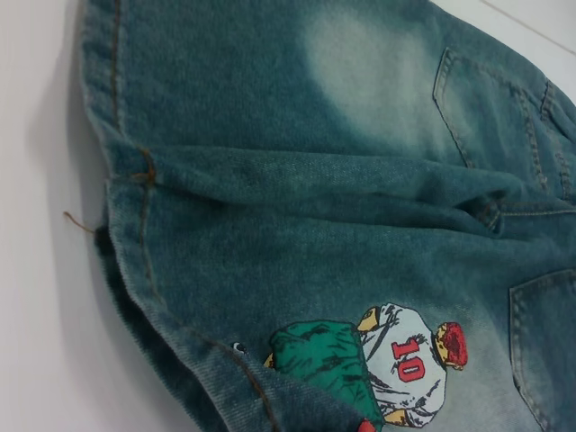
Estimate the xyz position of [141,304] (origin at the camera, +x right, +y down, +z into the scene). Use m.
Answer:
(-0.047, 0.029, 0.186)

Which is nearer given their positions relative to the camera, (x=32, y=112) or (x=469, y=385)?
(x=32, y=112)

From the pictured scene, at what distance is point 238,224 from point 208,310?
3.7 cm

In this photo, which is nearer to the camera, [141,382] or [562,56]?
[141,382]

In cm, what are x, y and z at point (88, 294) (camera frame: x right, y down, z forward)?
(-6.5, 2.6, 18.6)

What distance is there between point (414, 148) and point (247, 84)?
0.416 feet

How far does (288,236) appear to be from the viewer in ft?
0.777

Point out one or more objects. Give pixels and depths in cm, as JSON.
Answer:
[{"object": "hem", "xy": [136, 242], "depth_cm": 19.5}]

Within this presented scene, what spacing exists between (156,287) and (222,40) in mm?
133

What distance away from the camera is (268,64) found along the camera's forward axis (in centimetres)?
28.5

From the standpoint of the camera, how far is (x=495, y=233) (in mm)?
321

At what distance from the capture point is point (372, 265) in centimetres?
26.8

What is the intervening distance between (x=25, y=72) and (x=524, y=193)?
0.957 ft

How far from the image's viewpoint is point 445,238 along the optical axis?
0.950 ft

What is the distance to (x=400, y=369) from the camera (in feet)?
0.881

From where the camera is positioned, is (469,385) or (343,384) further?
(469,385)

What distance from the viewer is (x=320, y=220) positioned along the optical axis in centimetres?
25.1

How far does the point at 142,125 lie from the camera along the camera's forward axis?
0.218 metres
